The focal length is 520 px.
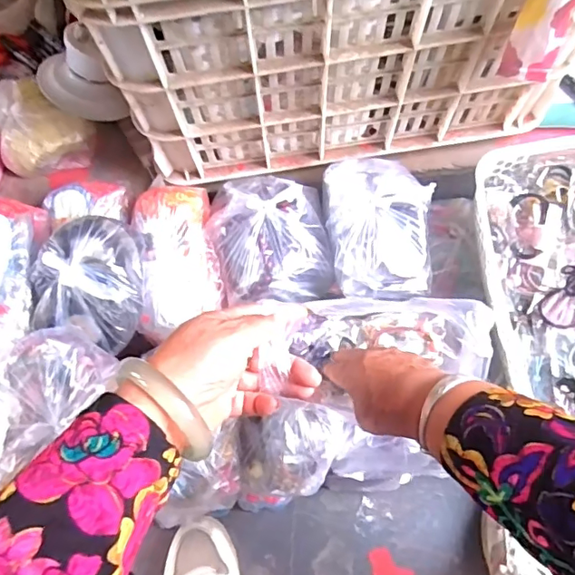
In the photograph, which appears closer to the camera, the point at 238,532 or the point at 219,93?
the point at 219,93

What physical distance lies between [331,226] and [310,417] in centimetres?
20.9

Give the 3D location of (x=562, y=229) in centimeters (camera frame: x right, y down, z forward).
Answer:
(28.3, -5.9, 53.3)

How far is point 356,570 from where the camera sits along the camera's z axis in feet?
2.190

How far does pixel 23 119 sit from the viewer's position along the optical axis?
2.047 ft

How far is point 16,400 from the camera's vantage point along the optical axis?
474 millimetres

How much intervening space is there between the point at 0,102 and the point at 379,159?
470mm

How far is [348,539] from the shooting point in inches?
26.68

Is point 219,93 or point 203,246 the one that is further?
point 203,246

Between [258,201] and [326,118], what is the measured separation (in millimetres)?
119

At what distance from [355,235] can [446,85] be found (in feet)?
0.610

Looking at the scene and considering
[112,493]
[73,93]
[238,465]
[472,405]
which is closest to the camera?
[112,493]

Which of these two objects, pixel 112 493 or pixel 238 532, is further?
pixel 238 532

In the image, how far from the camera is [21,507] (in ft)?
0.837

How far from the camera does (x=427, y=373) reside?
0.387m

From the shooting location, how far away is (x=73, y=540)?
25.3 cm

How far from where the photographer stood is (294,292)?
1.938 feet

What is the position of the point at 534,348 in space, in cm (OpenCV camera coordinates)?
(25.2, 6.2, 52.9)

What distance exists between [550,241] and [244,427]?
375 mm

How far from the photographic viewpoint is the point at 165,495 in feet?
0.995

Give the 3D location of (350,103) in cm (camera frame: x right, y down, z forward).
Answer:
(6.7, -19.6, 55.5)

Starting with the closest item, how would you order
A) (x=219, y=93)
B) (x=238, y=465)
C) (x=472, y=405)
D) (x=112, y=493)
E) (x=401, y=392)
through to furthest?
(x=112, y=493) < (x=472, y=405) < (x=401, y=392) < (x=219, y=93) < (x=238, y=465)

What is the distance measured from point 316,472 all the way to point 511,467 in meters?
0.296
